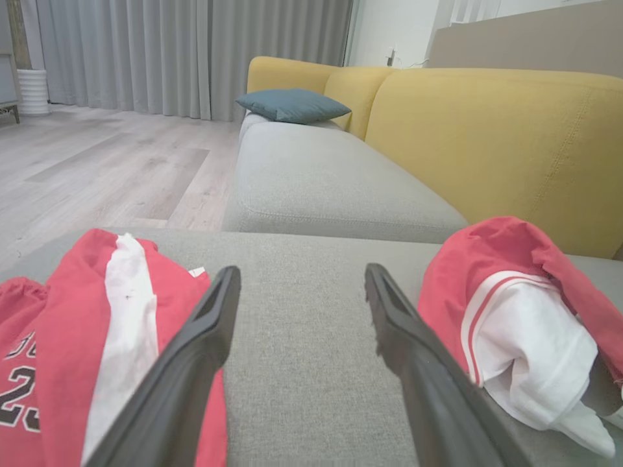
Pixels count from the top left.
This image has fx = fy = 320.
[INFO] d(the yellow backrest at (521, 143), the point at (201, 118)) (m): 3.4
[INFO] d(the blue pillow at (291, 105), the striped garment at (74, 324)) (m): 1.6
[INFO] d(the point at (591, 170), the crumpled garment at (521, 324)) (m): 0.6
[INFO] d(the point at (420, 154), the point at (59, 111)) (m): 3.4
[INFO] d(the point at (65, 133), the point at (218, 221)) (m): 1.8
[INFO] the blue pillow at (291, 105) camera distance (m): 1.6
